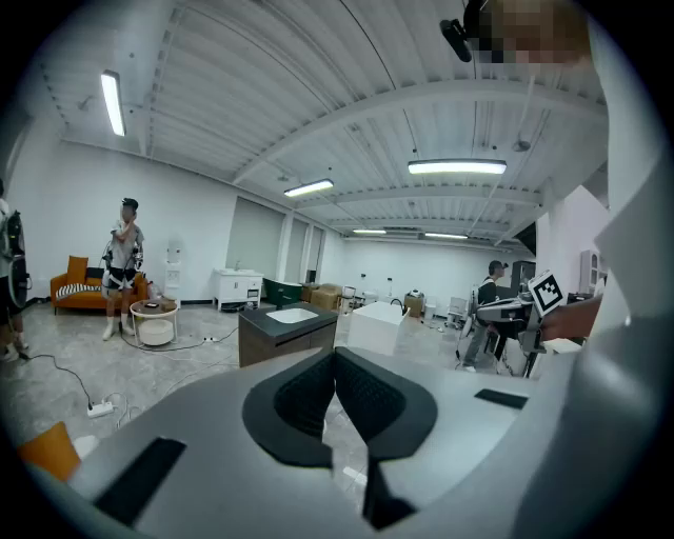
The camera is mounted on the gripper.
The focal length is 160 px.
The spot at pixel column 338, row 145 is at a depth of 1.86 metres.
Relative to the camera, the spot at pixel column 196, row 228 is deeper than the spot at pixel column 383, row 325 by 0.48 metres.
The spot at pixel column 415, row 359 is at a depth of 2.04 metres.
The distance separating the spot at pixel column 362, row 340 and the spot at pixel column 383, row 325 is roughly 0.39 metres.
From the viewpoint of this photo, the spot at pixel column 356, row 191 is 3.15 metres away.
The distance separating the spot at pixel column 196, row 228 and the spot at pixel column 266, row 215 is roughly 1.83 metres.
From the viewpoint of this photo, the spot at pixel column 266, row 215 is 3.97 metres away.
